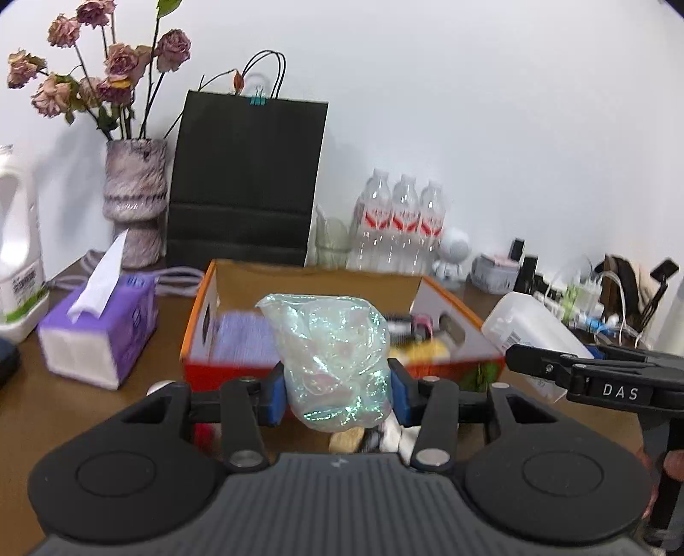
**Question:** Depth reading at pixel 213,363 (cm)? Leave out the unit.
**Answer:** 22.0

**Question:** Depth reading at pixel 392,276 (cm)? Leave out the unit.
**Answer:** 48.6

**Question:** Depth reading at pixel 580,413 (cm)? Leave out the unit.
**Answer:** 31.7

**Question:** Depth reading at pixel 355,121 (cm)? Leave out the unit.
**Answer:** 58.6

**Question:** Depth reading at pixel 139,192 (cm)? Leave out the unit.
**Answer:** 44.9

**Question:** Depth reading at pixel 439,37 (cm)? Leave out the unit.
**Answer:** 52.4

